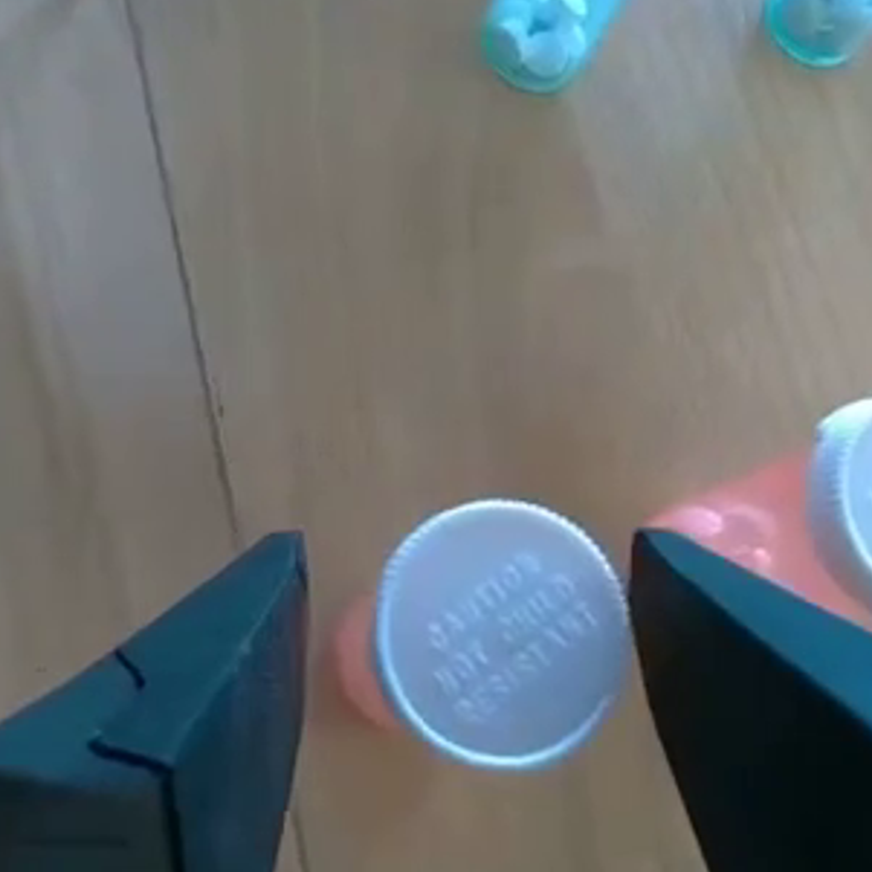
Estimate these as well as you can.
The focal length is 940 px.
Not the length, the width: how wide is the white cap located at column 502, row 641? I'd put it at 0.026 metres.
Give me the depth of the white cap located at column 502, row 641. It's about 0.093 metres away.
